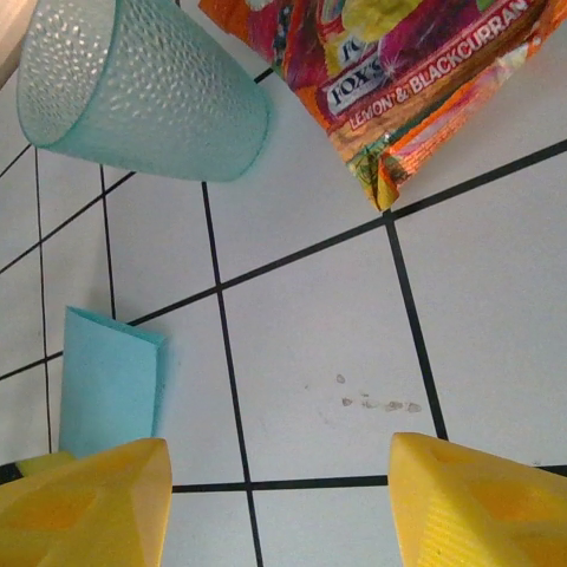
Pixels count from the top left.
Question: When the pale translucent blue cup is dragged toward the photo's centre, which side of it trails, right or left?
Options: left | right
Answer: left

Question: When passing the red-and-yellow snack packet at (x=391, y=73) over to the pale translucent blue cup, does the object travel leftward in the photo?
Options: yes | no
Answer: yes

